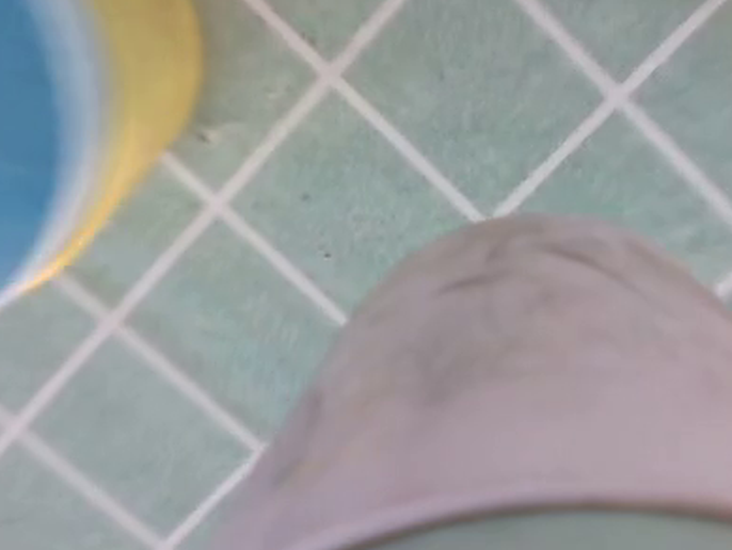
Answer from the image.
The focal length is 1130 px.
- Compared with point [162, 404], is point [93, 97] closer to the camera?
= yes
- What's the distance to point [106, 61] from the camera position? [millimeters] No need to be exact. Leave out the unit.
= 163
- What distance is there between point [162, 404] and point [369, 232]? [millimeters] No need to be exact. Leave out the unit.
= 67
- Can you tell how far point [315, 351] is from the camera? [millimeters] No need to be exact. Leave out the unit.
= 265
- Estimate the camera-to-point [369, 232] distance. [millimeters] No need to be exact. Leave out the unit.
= 255
